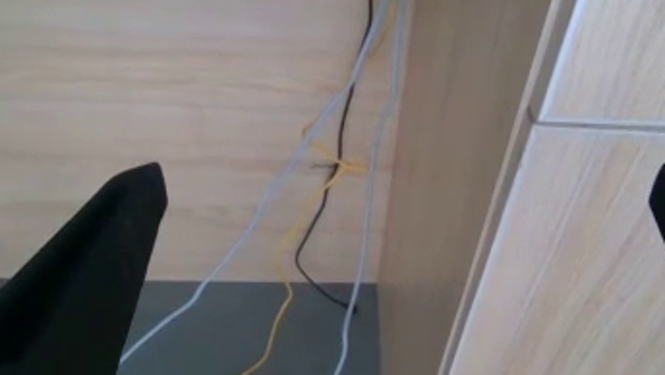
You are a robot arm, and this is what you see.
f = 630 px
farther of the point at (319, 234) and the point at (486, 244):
point at (319, 234)
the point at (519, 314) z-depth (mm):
519
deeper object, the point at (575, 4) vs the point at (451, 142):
point at (451, 142)
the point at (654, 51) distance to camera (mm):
358
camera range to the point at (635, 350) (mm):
557
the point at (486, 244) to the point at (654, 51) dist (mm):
182
